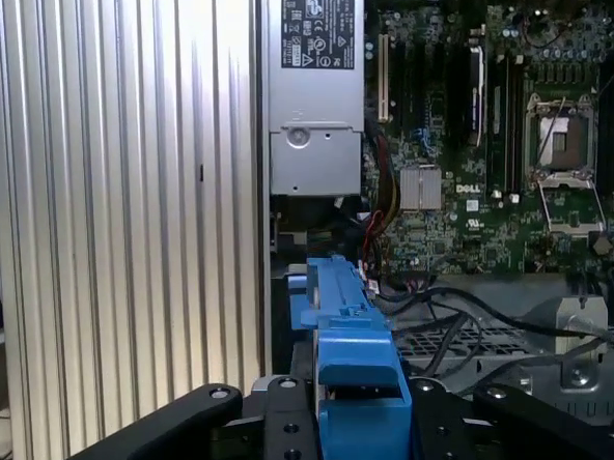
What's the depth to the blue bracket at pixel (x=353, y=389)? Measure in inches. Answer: Somewhere near 4.2 inches.
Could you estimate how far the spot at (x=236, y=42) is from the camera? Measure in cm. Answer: About 46.1 centimeters.
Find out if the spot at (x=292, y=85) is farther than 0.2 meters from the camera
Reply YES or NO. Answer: YES
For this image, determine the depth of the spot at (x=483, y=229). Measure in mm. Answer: I'd estimate 453 millimeters.
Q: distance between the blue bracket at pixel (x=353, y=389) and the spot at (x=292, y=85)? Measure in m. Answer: About 0.232 meters, straight-line.
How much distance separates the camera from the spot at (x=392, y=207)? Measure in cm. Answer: I'd estimate 37.3 centimeters.
